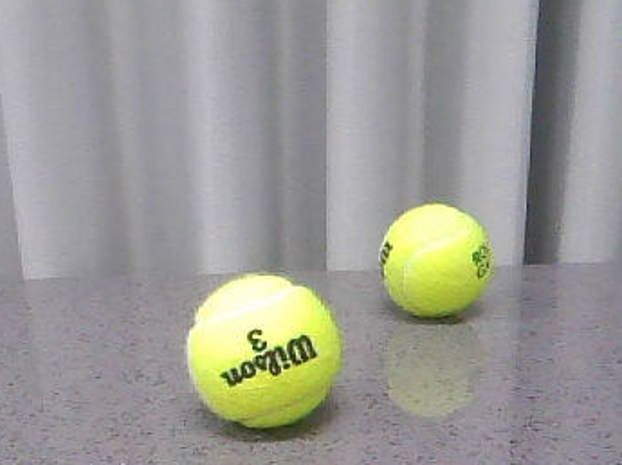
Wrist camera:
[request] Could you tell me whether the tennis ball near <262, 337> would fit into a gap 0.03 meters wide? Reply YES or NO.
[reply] NO.
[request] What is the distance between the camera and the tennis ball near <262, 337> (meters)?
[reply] 0.366 meters.
